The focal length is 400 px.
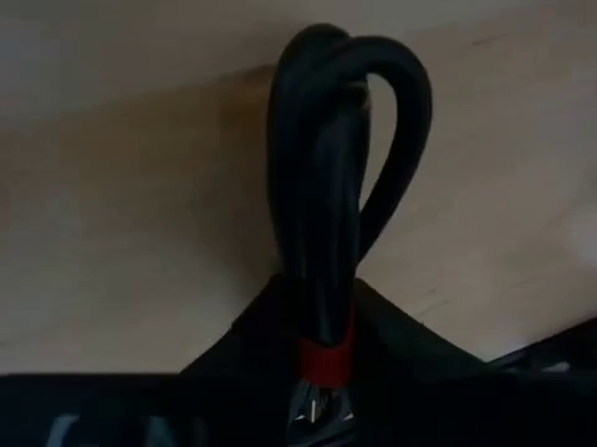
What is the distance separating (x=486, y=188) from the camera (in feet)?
0.378

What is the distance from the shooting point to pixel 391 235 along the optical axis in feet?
0.372

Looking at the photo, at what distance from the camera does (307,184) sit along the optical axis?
0.073 m

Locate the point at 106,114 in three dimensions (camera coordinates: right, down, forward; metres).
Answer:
(-0.035, -0.020, 0.071)

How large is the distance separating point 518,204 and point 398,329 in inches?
2.90

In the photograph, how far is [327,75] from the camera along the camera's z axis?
0.067 metres

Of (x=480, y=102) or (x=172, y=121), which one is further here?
(x=480, y=102)

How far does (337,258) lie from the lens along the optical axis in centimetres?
7.9

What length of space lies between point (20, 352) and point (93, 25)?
77mm

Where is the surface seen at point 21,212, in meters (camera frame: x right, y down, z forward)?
(-0.054, -0.002, 0.075)

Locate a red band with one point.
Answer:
(325, 364)

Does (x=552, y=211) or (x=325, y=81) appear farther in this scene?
(x=552, y=211)

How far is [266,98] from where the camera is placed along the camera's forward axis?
0.261 ft

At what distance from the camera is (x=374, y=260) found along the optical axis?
0.117m

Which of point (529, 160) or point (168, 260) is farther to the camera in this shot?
point (529, 160)

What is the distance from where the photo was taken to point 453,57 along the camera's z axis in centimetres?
8.8

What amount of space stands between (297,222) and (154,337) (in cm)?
5.6

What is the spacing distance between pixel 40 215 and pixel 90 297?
0.078 ft
